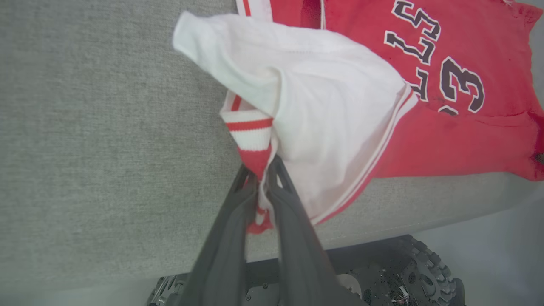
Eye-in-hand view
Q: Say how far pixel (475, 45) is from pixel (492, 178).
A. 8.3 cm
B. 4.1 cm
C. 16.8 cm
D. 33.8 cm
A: C
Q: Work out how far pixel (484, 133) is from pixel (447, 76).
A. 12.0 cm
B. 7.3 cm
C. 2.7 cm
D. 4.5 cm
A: B
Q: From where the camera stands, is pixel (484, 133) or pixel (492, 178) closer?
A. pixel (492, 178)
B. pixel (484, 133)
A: B
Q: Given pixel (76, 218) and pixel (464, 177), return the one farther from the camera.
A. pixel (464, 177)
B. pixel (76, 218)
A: A
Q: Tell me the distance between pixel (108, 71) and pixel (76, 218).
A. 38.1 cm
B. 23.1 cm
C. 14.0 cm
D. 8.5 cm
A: D
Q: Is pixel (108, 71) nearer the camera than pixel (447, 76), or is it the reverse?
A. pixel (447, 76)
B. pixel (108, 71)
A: B
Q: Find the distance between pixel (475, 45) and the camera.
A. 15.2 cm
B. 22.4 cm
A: B
